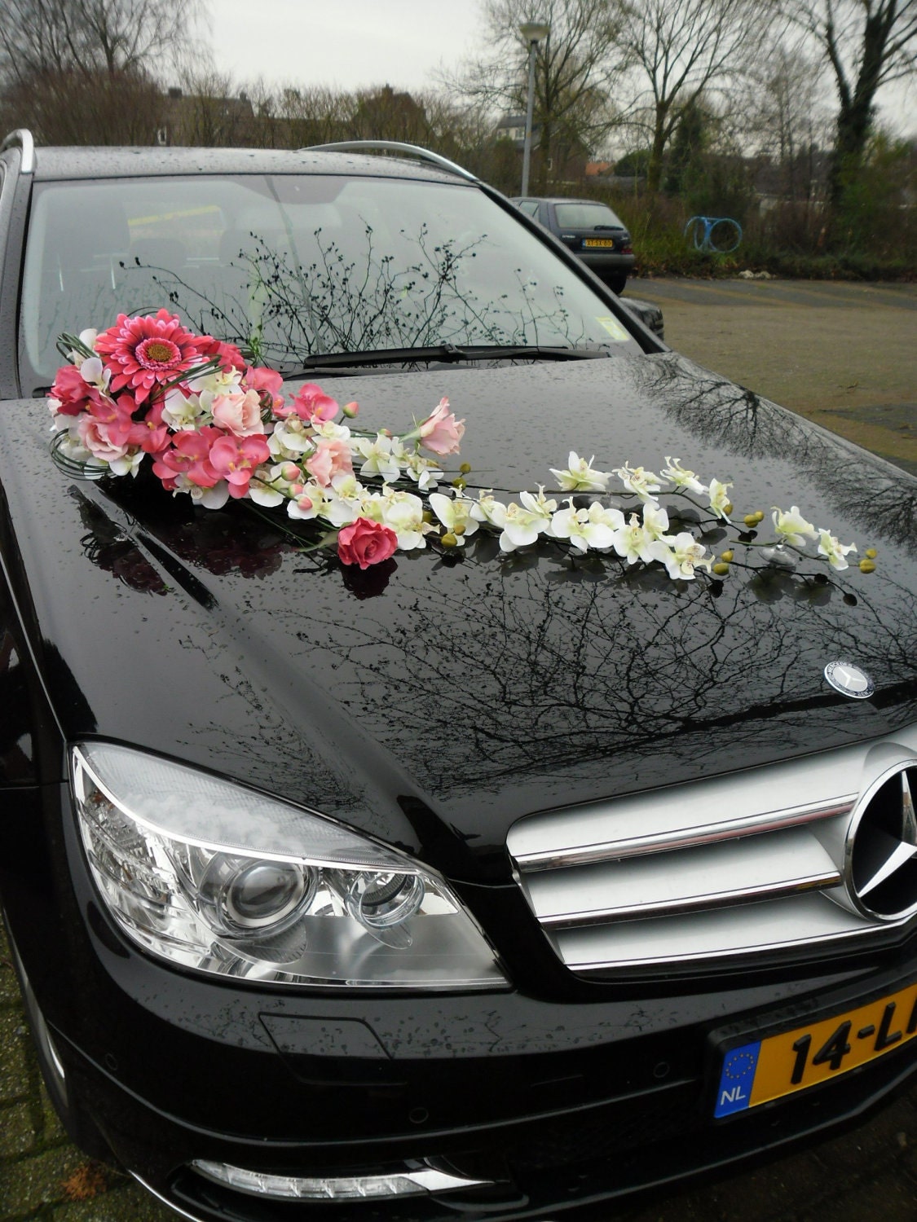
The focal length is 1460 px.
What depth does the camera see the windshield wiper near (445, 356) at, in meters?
2.59
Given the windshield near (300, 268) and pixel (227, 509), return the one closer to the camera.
pixel (227, 509)
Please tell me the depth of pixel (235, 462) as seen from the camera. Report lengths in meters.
2.04
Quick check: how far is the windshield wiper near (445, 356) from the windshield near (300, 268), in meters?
0.31
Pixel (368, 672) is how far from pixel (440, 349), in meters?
0.99
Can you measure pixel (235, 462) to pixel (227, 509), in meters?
0.07
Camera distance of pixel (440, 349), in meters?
2.60
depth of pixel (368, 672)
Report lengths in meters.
1.77
